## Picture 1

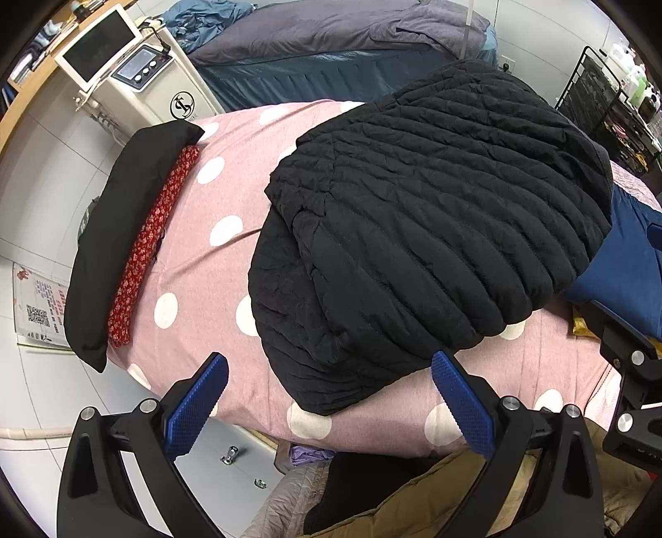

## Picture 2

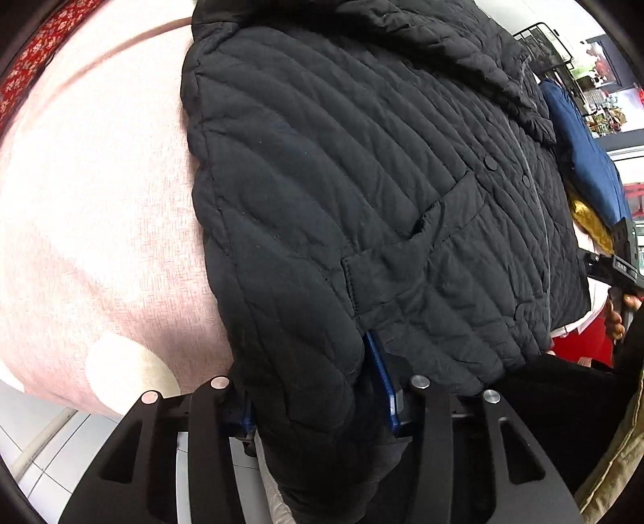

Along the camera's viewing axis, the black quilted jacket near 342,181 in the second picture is 11.4 cm out.
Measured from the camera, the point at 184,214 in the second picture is 10.8 cm away.
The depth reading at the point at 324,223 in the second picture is 10.9 cm.
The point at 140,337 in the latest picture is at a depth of 10.2 cm.
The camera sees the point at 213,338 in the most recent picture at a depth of 11.4 cm.
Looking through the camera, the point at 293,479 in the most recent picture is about 8.3 cm away.
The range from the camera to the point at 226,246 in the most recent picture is 9.3 cm.
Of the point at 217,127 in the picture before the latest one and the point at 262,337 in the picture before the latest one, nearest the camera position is the point at 262,337 in the picture before the latest one.
